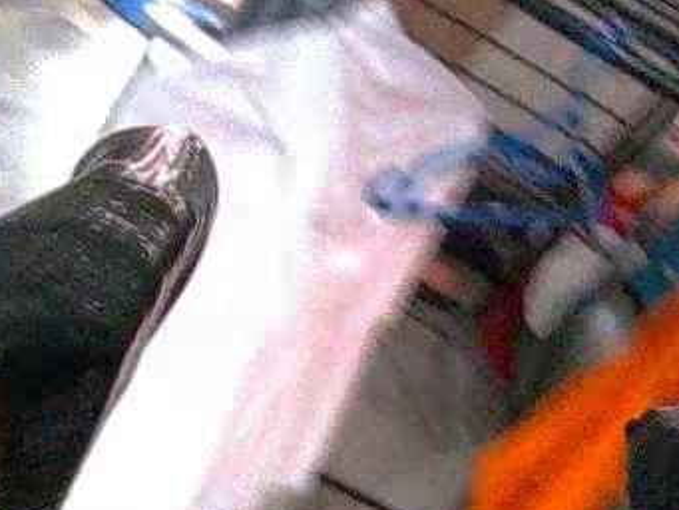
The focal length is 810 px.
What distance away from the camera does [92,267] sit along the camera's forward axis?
0.070 m

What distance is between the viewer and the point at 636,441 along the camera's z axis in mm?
105

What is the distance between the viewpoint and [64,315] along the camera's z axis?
2.57 inches

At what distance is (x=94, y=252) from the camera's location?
0.071 m

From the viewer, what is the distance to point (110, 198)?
77mm

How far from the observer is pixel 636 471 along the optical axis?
0.337 feet
